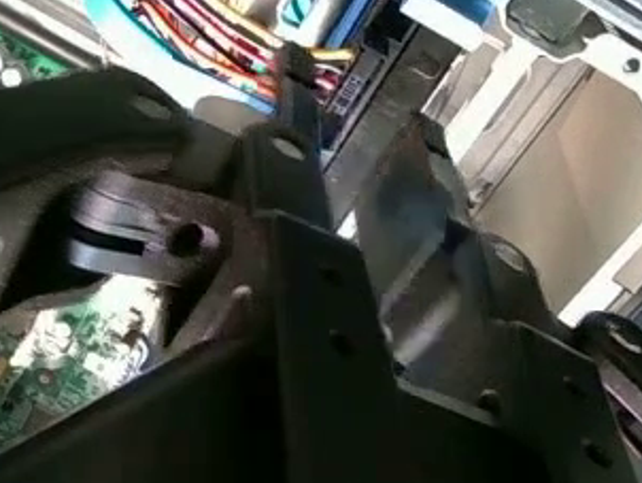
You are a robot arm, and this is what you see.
Compared with the point at (x=179, y=128), is the point at (x=538, y=90) closer to the camera?
Answer: nope
Please report the distance between the lens and the point at (x=334, y=290). Tell me briefly.
Answer: 9.0 centimetres from the camera.
Estimate the distance between the camera and the point at (x=81, y=279). Tell me briefly.
Answer: Around 10.1 centimetres.
